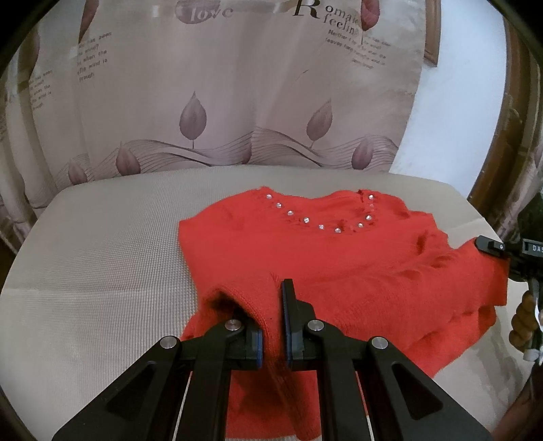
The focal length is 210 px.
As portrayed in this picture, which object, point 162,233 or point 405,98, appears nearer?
point 162,233

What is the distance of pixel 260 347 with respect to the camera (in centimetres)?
7.1

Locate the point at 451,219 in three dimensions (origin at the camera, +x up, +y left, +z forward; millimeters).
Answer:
(21, -407, 343)

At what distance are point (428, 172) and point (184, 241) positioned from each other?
64.9cm

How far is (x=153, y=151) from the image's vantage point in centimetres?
33.4

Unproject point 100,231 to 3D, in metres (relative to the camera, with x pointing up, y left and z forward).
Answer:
(-0.004, 0.250, 0.229)

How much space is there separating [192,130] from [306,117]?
0.683 feet

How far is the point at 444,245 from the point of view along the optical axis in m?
0.242

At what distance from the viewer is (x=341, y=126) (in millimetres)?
357

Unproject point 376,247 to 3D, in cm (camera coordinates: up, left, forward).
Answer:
(-2.4, -13.4, 24.5)

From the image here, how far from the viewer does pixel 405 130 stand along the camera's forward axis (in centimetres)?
38.4

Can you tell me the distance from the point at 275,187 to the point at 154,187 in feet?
0.687

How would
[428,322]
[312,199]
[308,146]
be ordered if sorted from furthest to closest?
1. [308,146]
2. [312,199]
3. [428,322]

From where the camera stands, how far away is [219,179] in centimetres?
34.2

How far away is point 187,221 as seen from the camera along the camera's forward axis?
0.242 metres

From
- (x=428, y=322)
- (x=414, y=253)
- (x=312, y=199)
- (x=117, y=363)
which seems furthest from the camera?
(x=312, y=199)

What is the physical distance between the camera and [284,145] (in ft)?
1.210

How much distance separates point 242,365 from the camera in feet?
0.215

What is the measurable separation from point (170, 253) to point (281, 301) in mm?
171

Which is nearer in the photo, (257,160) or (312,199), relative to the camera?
(312,199)

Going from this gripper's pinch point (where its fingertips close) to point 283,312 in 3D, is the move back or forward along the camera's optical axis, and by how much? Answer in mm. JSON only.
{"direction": "back", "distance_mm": 38}

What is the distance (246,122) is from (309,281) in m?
0.286

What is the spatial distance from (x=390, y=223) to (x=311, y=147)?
0.211 metres

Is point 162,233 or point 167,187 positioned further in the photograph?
point 167,187

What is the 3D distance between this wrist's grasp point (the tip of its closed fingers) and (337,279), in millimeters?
97

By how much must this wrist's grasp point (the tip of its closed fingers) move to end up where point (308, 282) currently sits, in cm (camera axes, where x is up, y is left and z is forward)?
(-1.7, -3.5, 6.5)

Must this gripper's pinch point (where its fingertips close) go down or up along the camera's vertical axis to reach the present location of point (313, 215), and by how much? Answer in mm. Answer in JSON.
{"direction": "up", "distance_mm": 54}
